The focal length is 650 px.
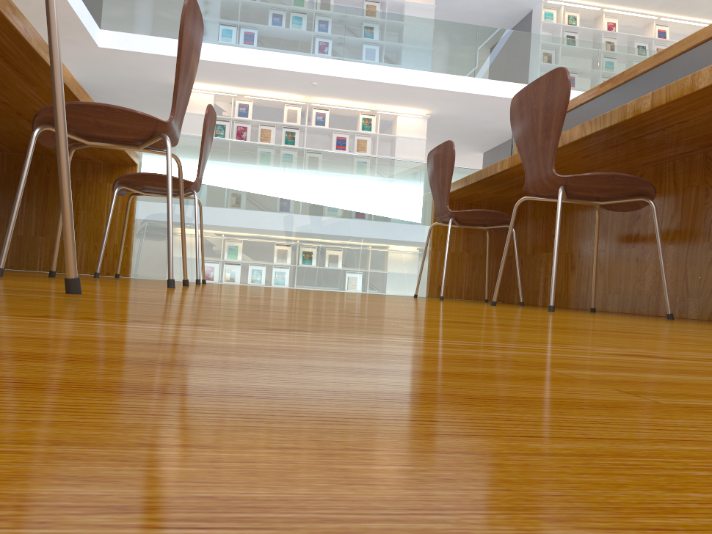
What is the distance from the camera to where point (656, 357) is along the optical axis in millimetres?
392

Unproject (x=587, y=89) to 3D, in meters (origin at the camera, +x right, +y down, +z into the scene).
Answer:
(3.27, -2.52, 9.24)

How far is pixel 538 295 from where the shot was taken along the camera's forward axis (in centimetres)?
331

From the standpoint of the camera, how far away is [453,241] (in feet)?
12.1

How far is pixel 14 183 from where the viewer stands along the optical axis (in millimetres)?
3111

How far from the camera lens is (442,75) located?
875 centimetres

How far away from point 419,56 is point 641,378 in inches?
356

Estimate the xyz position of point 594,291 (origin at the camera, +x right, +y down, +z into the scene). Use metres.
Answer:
(0.81, 0.08, 2.21)

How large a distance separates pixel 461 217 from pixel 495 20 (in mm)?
9520

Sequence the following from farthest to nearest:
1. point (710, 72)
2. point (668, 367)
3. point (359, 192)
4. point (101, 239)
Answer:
point (359, 192) → point (101, 239) → point (710, 72) → point (668, 367)

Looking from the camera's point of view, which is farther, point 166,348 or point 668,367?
point 668,367

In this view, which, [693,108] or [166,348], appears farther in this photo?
[693,108]

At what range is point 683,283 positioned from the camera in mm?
2241

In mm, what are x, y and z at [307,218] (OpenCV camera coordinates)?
(-266, -266, 3546)

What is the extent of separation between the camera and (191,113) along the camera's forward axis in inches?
366

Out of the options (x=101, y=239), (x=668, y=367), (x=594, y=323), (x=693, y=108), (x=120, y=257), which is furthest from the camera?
(x=101, y=239)

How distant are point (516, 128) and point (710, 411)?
2.02 m

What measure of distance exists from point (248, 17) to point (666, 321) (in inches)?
314

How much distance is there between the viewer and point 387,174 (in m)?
3.67

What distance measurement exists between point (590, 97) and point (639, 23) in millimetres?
9189

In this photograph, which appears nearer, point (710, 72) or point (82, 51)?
point (710, 72)

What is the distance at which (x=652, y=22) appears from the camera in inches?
423

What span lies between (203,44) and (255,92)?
1.37 m
